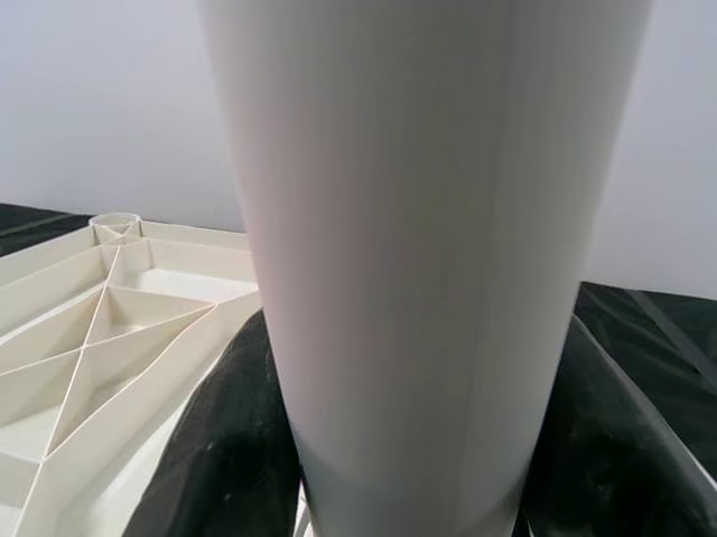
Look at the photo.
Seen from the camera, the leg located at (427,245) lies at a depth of 5.0 centimeters.
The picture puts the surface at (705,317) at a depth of 46.3 centimeters.
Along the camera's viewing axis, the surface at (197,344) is 30.9 centimeters out.
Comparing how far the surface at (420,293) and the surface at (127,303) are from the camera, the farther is the surface at (127,303).
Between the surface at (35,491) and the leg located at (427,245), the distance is 22.3 centimeters.
